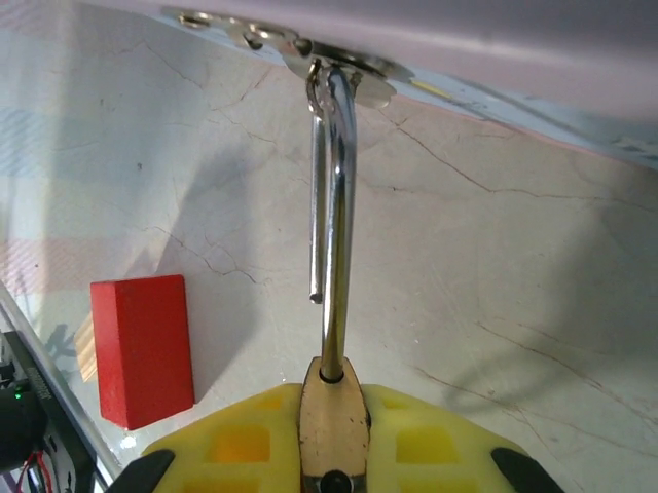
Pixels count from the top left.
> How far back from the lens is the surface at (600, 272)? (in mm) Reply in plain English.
The z-distance from the camera to the surface at (600, 272) is 80 millimeters.
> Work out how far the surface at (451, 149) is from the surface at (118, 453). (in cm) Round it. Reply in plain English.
The direct distance between the surface at (451, 149) and the surface at (118, 453) works out to 26 centimeters.
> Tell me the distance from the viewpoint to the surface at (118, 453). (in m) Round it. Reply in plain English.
The depth of the surface at (118, 453) is 0.24 meters.
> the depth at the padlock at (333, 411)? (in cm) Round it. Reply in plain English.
The depth of the padlock at (333, 411) is 7 centimeters.
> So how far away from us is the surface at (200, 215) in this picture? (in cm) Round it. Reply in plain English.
The camera is separated from the surface at (200, 215) by 17 centimeters.
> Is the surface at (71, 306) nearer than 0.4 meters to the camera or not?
yes
